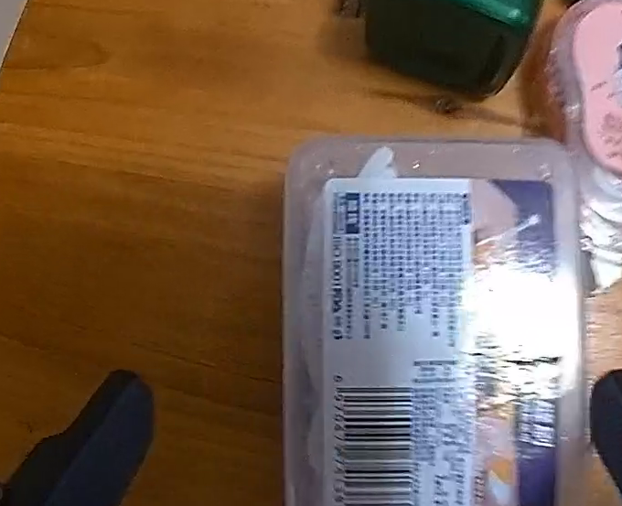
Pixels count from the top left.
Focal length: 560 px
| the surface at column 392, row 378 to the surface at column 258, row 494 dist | 53 millimetres. |
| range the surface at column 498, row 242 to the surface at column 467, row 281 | 9 millimetres. |
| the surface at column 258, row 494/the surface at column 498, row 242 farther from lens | The surface at column 258, row 494. |
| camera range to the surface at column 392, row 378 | 90 millimetres. |
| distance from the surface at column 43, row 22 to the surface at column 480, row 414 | 151 millimetres. |
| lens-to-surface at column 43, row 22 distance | 141 millimetres. |
